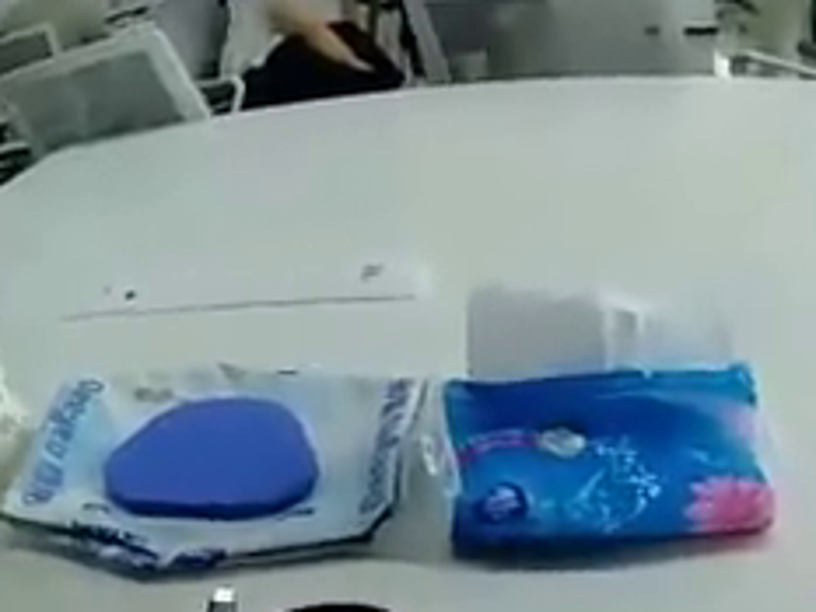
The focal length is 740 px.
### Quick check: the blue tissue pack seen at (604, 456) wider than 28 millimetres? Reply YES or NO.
YES

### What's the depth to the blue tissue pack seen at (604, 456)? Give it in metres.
0.30

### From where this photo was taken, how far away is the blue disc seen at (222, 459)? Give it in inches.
14

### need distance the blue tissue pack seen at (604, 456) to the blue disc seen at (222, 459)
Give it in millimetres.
184

